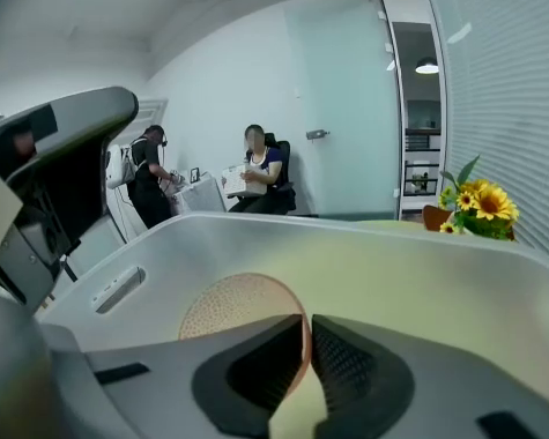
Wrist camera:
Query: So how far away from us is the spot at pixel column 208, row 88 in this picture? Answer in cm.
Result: 168.7cm
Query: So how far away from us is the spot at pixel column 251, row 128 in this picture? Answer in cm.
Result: 147.0cm
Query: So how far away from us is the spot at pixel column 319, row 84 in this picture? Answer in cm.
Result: 129.8cm
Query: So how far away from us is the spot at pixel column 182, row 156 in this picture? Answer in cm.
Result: 226.9cm
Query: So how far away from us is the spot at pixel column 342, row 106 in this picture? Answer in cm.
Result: 131.1cm
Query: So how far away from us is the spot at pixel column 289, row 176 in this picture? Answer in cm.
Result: 182.8cm
